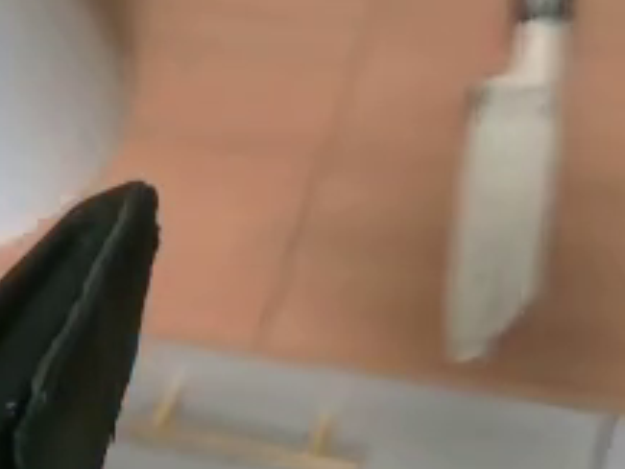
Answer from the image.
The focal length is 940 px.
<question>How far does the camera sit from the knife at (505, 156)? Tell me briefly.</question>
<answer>44.3 centimeters.</answer>
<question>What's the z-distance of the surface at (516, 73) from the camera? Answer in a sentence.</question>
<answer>That's 46.7 centimeters.</answer>
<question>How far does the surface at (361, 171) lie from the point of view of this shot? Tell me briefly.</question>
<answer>Around 46.7 centimeters.</answer>
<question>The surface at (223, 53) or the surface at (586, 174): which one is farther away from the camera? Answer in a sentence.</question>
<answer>My answer is the surface at (223, 53).</answer>
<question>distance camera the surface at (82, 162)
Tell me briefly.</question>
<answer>About 48.8 centimeters from the camera.</answer>
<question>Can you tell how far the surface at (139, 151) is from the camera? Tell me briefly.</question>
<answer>Around 49.6 centimeters.</answer>
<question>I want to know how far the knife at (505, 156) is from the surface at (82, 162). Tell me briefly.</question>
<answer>Somewhere around 20.9 centimeters.</answer>
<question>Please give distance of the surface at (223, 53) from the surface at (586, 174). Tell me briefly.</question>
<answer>Around 20.7 centimeters.</answer>
